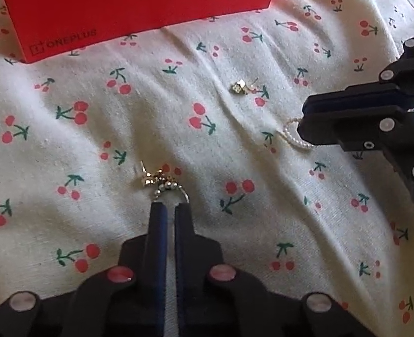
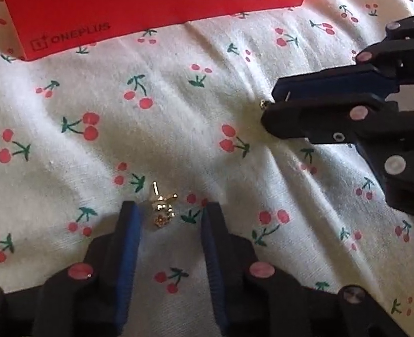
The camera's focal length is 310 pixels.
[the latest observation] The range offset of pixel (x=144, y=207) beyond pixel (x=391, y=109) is 0.021 m.
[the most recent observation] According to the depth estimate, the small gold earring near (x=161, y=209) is 0.119 m from the camera.
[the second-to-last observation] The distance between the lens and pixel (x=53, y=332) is 0.063 m.
